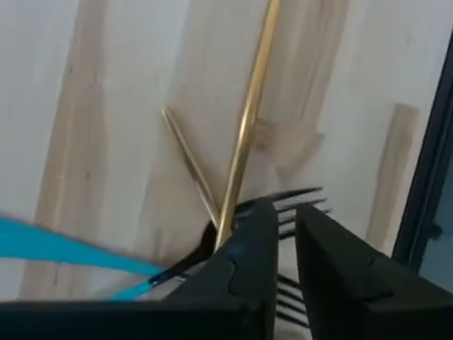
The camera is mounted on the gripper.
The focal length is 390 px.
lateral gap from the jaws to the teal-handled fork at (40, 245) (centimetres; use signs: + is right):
-10.8
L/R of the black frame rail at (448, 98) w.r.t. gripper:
right
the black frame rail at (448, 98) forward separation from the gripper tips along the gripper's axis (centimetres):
11.6
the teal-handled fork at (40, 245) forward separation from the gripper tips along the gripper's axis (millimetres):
58
